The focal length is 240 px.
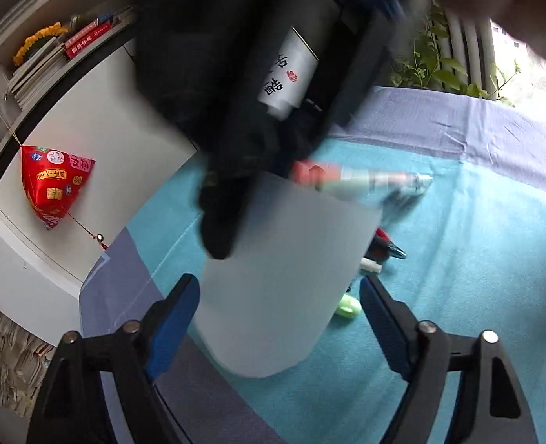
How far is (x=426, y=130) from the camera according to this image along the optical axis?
0.205 meters

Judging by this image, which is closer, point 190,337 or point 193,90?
point 193,90

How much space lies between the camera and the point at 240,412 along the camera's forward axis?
0.122 m

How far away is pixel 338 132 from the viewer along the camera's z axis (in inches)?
10.46

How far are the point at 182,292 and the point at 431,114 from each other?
0.981 ft

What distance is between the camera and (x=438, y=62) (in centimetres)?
40.8

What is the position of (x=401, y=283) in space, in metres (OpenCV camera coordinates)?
(0.081, 0.040, 0.134)

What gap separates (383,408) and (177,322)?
0.117 m

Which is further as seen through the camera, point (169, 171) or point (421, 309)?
point (169, 171)

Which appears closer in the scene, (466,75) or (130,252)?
(130,252)

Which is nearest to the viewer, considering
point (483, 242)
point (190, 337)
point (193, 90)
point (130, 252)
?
point (193, 90)

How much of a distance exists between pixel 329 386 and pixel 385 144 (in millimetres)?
222

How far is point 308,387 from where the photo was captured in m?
0.119

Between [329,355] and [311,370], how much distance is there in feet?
0.049

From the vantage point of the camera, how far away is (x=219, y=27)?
0.132 feet

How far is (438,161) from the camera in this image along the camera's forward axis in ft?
0.575

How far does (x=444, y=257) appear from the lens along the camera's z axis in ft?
0.419

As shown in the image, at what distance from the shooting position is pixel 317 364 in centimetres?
12.7

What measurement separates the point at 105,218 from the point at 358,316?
62.2 centimetres

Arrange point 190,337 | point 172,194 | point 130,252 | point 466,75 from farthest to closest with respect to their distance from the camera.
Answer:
point 466,75 → point 172,194 → point 130,252 → point 190,337

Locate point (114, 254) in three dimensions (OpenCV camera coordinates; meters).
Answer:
(-0.268, 0.056, 0.340)

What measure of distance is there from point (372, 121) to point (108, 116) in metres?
0.561

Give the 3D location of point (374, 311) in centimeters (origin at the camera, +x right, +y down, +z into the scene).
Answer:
(4.4, 4.0, 9.5)
